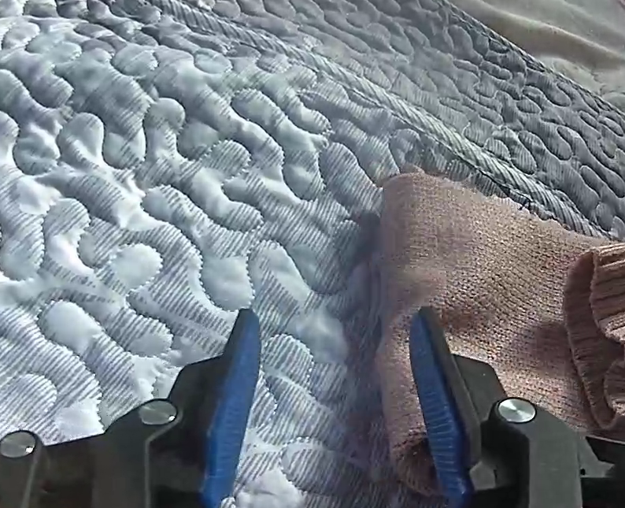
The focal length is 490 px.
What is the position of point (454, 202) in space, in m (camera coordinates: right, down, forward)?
(0.061, -0.021, 0.201)

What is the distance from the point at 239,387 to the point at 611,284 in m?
0.164

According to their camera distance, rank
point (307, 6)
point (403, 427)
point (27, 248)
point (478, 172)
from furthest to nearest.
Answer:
point (307, 6) → point (478, 172) → point (27, 248) → point (403, 427)

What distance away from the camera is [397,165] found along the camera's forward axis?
0.234 metres

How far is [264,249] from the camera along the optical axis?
0.193 meters

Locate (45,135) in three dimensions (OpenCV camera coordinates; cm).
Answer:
(-11.7, -4.8, 18.3)

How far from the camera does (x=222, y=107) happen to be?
21.8cm

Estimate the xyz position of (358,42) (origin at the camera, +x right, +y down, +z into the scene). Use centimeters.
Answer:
(2.9, -13.6, 29.0)

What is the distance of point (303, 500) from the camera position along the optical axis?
0.142m

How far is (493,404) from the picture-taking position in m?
0.081

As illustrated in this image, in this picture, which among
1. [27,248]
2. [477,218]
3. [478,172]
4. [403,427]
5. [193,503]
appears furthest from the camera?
[478,172]

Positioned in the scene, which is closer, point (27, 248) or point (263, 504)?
point (263, 504)

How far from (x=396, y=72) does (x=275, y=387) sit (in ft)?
0.685

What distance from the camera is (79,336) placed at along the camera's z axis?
154 mm

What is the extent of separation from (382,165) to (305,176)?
4.2cm

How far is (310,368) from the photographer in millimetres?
173

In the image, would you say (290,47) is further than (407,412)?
Yes

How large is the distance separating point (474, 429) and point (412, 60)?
0.905ft

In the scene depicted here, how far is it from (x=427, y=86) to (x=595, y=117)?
14.7 centimetres

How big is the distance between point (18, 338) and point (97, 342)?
0.096 ft

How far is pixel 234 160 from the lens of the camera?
0.208 m

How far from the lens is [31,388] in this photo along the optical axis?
0.138 meters

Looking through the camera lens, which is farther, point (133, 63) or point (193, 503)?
point (133, 63)
